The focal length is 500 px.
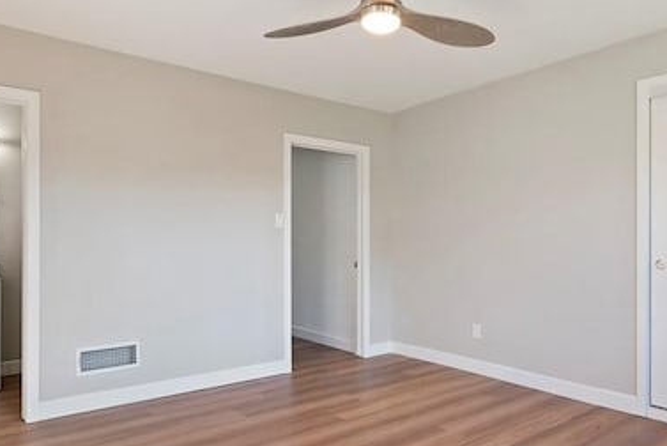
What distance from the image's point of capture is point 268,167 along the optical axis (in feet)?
13.6

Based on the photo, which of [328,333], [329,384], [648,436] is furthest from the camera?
[328,333]

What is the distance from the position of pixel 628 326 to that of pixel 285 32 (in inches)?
106

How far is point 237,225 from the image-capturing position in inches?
157

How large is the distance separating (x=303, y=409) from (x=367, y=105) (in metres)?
2.79

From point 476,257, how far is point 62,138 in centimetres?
310

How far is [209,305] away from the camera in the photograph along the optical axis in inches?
151

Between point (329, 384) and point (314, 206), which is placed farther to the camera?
point (314, 206)

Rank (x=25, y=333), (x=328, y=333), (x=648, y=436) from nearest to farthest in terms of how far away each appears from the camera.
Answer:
(x=648, y=436) → (x=25, y=333) → (x=328, y=333)

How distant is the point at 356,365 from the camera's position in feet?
14.3

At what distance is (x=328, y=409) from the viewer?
321 cm

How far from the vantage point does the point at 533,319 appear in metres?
3.61

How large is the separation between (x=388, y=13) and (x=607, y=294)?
7.74 ft

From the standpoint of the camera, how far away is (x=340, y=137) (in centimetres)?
460

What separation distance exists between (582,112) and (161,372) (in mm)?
3475

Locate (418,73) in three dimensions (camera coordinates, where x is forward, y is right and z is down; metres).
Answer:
(3.84, 0.66, -1.12)

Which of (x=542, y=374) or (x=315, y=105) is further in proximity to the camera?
(x=315, y=105)

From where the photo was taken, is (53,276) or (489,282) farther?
(489,282)

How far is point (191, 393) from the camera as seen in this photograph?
362 cm

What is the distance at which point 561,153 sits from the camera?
3493 millimetres

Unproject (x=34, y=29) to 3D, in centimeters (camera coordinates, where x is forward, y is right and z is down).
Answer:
(323, -176, -114)

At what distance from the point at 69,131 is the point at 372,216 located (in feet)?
8.39

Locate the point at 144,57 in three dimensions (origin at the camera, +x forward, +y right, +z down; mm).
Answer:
(3630, -1277, -1117)
